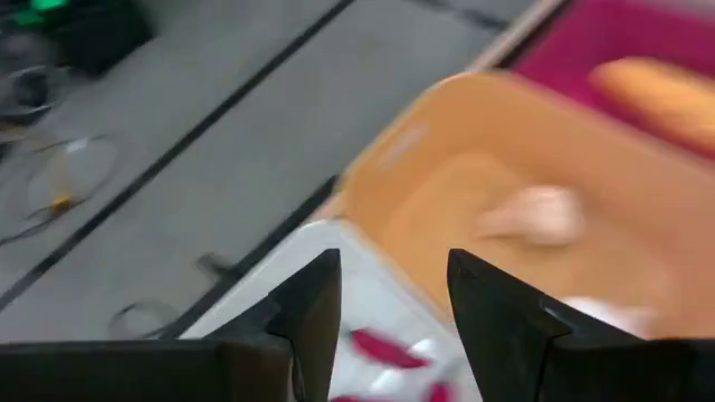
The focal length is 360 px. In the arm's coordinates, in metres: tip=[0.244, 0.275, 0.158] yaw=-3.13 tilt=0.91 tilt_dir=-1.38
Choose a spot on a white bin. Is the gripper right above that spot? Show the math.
White bin: pixel (369, 302)
Where the gripper would land: (429, 351)
Error right in the image: about -0.041 m
Error up in the image: about 0.035 m
Image right, in the arm's axes = (cos(yaw), sin(yaw)) = (cos(-3.13), sin(-3.13)) = (-1.000, -0.012)
Image up, in the arm's axes = (-sin(yaw), cos(yaw)) = (0.012, -1.000)
Move = error right * image right + error up * image up = -0.041 * (-1.000, -0.012) + 0.035 * (0.012, -1.000) = (0.041, -0.035) m
Target = tip + move = (0.244, 0.275) + (0.041, -0.035) = (0.285, 0.240) m
Length of the move = sqrt(0.041^2 + (-0.035)^2) = 0.054 m
Lined up (within 0.02 m)? 0.054 >= 0.02, so no
